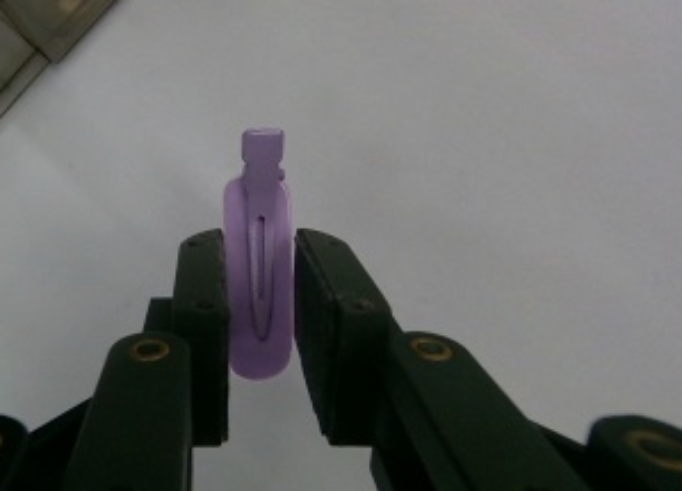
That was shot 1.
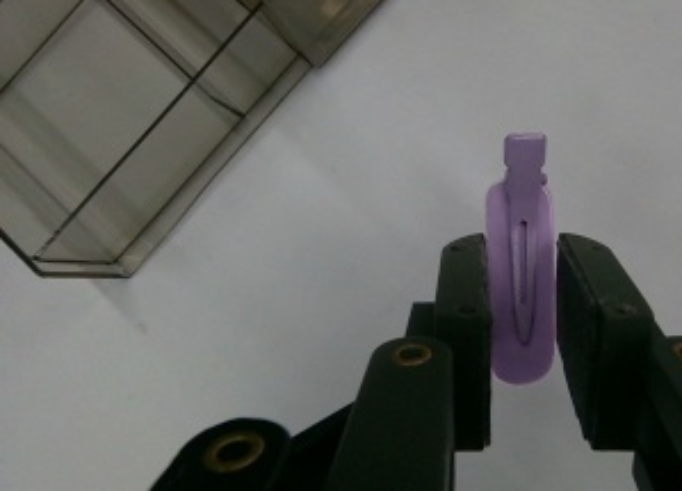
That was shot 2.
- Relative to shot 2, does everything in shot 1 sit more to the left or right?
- left
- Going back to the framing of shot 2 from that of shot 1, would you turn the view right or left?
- left
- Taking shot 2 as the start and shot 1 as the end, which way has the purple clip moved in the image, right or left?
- left
